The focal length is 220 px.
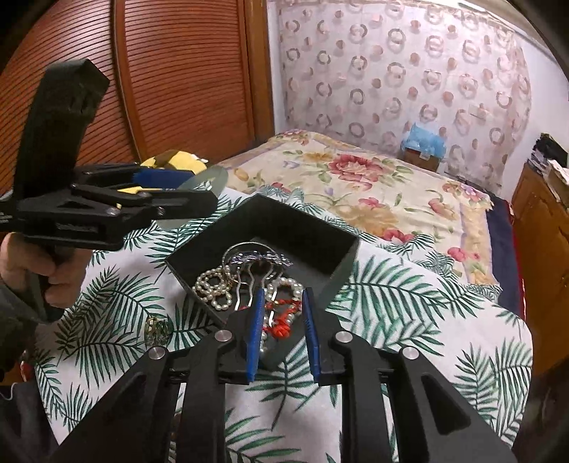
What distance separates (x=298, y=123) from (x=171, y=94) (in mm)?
1563

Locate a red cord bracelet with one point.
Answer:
[280,322]

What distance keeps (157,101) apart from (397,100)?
172.2 cm

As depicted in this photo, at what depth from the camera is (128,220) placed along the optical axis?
0.086 m

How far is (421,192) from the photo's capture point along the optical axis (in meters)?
0.857

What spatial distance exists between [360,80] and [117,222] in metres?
2.027

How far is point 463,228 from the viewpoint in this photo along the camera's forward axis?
66.6 cm

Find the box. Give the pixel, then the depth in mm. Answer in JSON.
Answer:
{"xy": [302, 228], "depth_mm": 221}

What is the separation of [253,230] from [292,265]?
2.53 inches

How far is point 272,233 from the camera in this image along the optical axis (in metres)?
0.252

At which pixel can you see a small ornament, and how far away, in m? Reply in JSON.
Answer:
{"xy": [156, 329], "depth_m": 0.187}

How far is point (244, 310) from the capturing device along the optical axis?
10.0 centimetres

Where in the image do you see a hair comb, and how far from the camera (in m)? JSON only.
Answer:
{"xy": [258, 256], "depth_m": 0.228}

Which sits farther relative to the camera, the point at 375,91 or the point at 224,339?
the point at 375,91

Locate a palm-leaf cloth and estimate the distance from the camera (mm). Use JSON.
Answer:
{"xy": [408, 295], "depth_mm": 197}

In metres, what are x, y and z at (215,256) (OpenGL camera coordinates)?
(-0.074, -0.017, -0.231)

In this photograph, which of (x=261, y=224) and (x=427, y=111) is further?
(x=427, y=111)

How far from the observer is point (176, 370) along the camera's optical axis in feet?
0.208

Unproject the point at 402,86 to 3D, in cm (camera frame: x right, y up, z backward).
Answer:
(96.5, 125.1, -125.2)

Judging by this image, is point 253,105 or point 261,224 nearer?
point 261,224

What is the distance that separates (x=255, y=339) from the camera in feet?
0.273

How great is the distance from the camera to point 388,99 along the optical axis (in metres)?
1.396
